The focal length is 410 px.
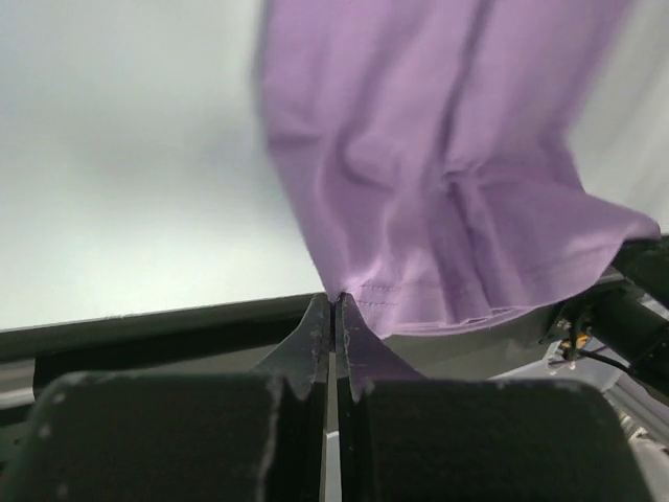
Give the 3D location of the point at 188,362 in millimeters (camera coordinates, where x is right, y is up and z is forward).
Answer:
(-86, -63, 237)

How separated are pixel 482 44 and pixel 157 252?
187 mm

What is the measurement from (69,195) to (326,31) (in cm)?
12.4

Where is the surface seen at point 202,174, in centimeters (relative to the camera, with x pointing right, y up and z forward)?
(-6.2, 3.6, 18.6)

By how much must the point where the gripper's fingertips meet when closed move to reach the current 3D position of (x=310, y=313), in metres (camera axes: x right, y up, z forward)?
(-0.006, 0.000, -0.027)

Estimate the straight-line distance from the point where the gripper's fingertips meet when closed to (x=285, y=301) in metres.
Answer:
0.109

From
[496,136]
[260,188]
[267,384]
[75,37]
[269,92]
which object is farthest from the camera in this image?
[496,136]

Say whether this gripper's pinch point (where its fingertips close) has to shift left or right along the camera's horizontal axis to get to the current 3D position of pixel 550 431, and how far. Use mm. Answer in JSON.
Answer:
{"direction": "right", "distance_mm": 18}

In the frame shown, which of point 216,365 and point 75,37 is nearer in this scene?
point 75,37

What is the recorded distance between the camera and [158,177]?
178 millimetres

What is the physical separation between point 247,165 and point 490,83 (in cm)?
13.5

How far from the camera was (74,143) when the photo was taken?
0.156 m

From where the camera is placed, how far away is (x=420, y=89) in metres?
0.197

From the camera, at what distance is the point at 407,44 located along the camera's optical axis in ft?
0.586

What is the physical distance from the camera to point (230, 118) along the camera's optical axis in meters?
0.179

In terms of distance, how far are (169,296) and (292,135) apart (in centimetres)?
10.4

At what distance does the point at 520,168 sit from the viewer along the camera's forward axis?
24.8cm

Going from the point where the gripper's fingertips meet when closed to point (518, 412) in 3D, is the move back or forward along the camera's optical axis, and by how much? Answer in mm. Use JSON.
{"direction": "back", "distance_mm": 117}

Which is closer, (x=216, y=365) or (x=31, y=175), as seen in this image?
(x=31, y=175)

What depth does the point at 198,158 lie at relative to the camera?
0.595 ft

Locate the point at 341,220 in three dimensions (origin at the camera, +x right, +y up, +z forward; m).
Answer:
(0.002, 0.017, 0.204)

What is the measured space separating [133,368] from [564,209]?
0.256 m

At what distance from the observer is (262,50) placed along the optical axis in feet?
0.552

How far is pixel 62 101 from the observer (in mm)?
147

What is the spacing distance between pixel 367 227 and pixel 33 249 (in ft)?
0.480

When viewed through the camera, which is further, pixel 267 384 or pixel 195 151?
pixel 195 151

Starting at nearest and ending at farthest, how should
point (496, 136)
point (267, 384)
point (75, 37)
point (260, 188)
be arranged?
point (267, 384) < point (75, 37) < point (260, 188) < point (496, 136)
